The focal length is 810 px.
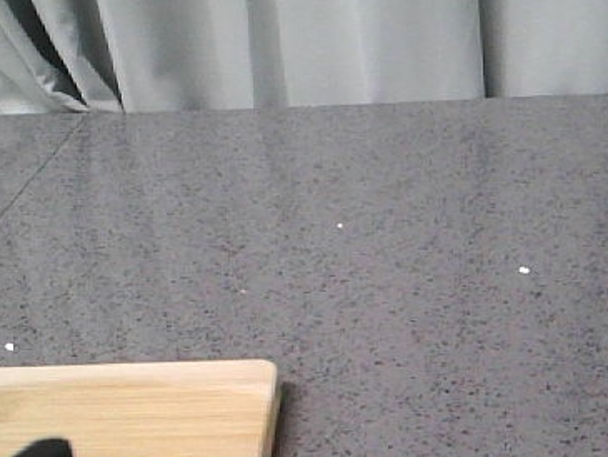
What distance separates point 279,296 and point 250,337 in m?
0.037

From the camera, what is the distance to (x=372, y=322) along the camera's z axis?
1.340 feet

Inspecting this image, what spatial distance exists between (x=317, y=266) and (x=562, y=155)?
200 millimetres

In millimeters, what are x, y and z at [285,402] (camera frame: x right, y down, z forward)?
(-8, 78, 365)

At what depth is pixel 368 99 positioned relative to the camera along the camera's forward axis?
65.8cm

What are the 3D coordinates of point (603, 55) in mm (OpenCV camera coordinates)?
(229, -132, 616)

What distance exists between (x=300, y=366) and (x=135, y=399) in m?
0.078

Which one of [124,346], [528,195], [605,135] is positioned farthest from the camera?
[605,135]

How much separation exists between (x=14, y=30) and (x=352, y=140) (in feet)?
0.890

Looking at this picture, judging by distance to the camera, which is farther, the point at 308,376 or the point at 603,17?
the point at 603,17

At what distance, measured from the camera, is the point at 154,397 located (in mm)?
351

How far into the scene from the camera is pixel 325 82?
0.675 metres

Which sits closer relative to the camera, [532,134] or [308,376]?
[308,376]

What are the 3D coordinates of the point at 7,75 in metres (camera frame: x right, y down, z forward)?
(-0.236, -0.121, 0.688)

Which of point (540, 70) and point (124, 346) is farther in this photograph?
point (540, 70)

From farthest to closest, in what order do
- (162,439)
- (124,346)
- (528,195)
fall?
(528,195), (124,346), (162,439)

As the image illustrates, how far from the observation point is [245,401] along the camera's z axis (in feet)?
1.121

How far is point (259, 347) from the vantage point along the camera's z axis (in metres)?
0.402

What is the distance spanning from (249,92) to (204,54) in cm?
4.6

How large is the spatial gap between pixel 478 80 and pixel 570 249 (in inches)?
9.26

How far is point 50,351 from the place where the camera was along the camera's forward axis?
41.9 cm

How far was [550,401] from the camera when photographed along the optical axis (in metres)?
0.345

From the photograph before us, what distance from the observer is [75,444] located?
333mm
